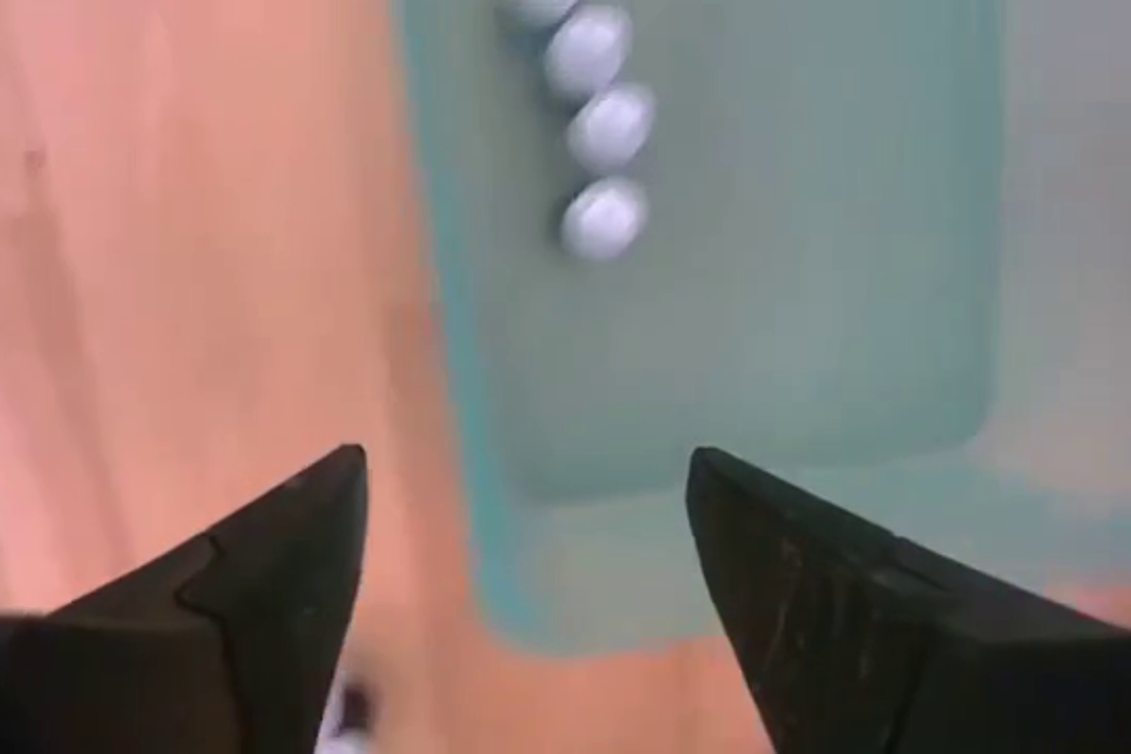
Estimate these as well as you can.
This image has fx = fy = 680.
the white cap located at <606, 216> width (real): 24 mm
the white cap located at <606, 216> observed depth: 170 mm
